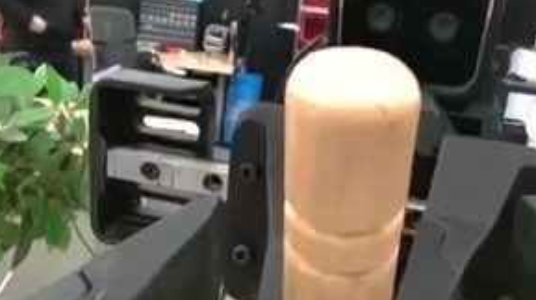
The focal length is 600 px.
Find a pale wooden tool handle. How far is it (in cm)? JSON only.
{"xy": [355, 100], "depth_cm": 7.0}
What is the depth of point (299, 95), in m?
0.071
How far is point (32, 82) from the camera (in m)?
0.482
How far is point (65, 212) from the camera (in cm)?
49.5
